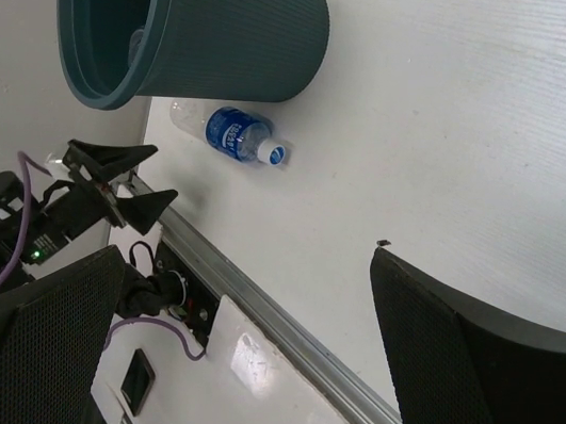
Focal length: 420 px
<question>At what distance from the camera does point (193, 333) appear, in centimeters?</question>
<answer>73.2 centimeters</answer>
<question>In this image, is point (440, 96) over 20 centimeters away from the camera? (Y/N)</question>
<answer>Y</answer>
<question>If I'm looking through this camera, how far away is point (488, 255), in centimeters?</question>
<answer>39.4 centimeters</answer>
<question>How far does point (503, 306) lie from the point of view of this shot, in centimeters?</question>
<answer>38.8 centimeters</answer>
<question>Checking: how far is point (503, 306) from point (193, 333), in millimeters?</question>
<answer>513 millimeters</answer>
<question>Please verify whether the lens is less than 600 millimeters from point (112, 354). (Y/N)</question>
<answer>N</answer>
